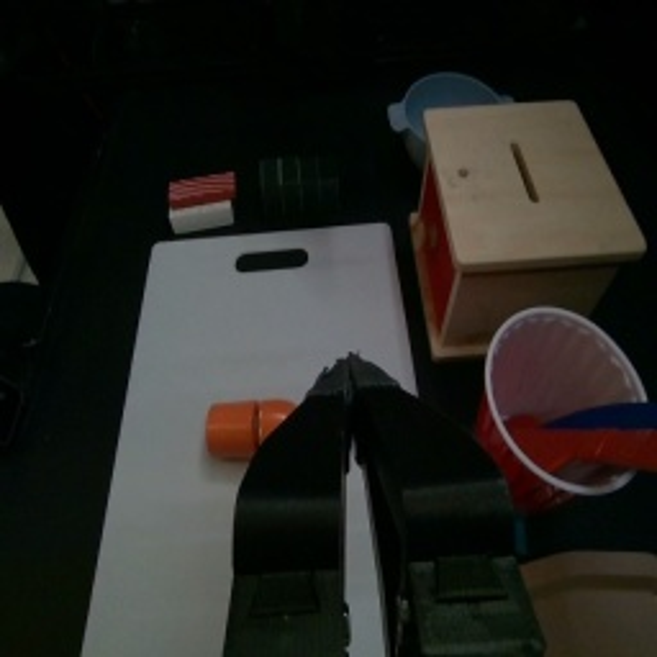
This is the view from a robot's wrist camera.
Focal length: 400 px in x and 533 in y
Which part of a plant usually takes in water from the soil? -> The roots usually take in water from the soil.
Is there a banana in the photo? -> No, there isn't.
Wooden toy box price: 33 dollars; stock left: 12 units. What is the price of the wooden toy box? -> The wooden toy box costs 33 dollars.
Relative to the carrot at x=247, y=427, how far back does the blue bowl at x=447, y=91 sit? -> 7.8 inches.
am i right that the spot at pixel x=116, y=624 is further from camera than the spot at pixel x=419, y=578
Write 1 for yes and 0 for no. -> 1
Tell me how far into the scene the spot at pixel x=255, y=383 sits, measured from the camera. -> 14.9 inches.
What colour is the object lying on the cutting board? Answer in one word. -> Orange
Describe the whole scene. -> A black gripper reaches over a dark surface holding a white cutting board with an orange object on it. To the right are a wooden box with a slot in its top, a light blue bowl behind it, and a red and white cup with red and blue items inside. A small red and white block and a dark green object sit beyond the board.
